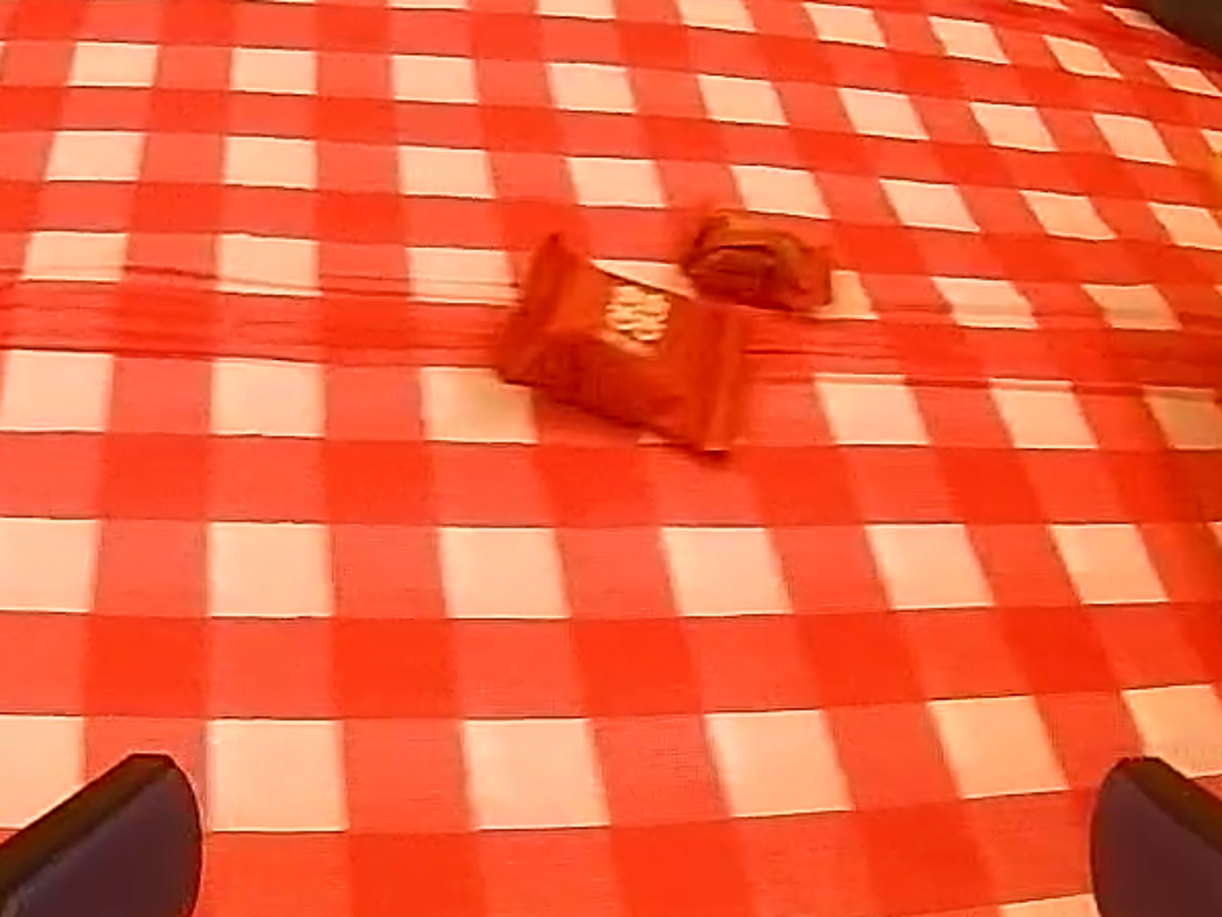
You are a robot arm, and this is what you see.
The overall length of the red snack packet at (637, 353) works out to 6.5 centimetres.
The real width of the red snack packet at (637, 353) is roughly 3.6 centimetres.
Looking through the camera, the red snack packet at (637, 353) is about 39.1 centimetres away.
